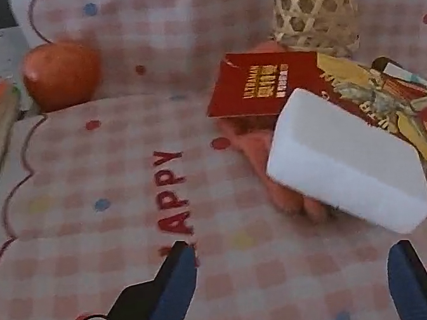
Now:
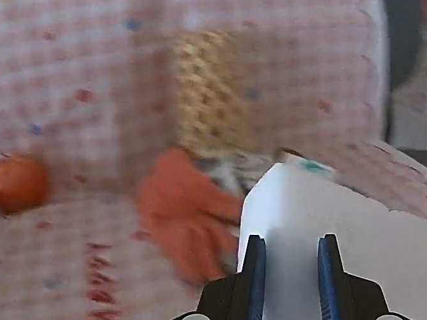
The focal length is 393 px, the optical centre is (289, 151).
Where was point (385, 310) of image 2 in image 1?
on the gripper
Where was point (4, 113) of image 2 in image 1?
out of view
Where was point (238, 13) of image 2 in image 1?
out of view
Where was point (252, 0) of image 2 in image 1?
out of view
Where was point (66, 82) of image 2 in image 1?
out of view
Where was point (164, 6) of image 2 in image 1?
out of view
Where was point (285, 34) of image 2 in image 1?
out of view
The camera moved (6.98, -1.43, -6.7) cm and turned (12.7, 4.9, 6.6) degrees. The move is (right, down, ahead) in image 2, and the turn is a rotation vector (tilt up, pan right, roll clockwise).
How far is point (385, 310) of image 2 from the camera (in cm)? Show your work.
Match in image 1: it moves with the camera, so can't triangulate
Depth: about 8.3 cm
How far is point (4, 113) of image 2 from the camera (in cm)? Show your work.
Match in image 1: out of view, so can't triangulate
Depth: about 36.9 cm
